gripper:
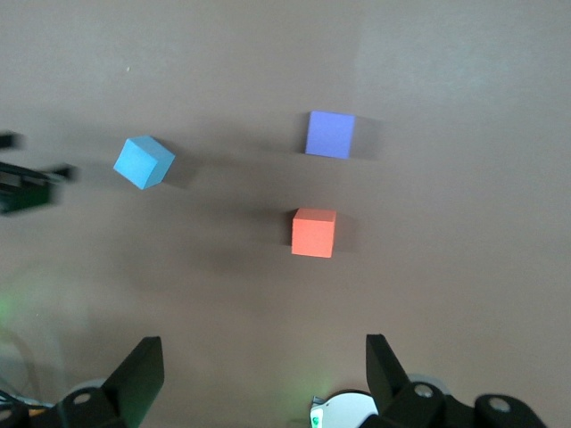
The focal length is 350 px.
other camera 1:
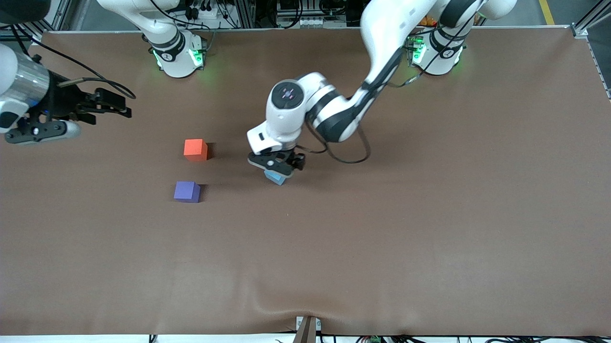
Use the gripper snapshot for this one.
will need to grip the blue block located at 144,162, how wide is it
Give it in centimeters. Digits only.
8.0
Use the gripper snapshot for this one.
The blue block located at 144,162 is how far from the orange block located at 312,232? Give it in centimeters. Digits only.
28.8
